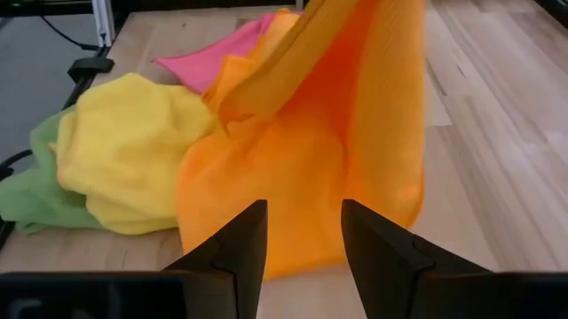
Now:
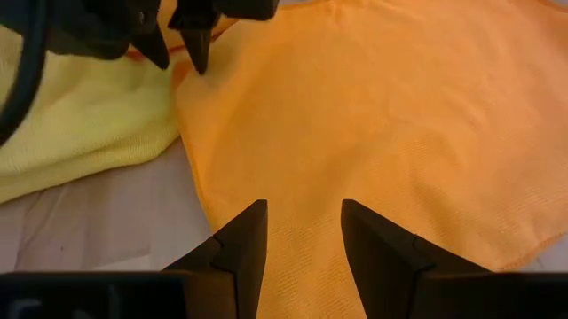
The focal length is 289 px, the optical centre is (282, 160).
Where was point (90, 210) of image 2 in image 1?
hidden
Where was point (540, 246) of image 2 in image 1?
out of view
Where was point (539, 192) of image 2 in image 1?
out of view
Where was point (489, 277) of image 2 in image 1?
on the gripper
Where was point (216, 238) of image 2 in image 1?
on the gripper
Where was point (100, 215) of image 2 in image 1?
hidden
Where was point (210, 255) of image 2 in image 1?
on the gripper
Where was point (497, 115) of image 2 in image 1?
out of view
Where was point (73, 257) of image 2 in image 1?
hidden
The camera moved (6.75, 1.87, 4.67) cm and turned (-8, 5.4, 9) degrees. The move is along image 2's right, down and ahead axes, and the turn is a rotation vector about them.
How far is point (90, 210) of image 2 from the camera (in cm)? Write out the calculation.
Same point in image 1: hidden, so can't triangulate
Depth by eye ≈ 21.4 cm
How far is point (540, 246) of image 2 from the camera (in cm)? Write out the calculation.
Same point in image 1: out of view, so can't triangulate
Depth by eye ≈ 19.2 cm
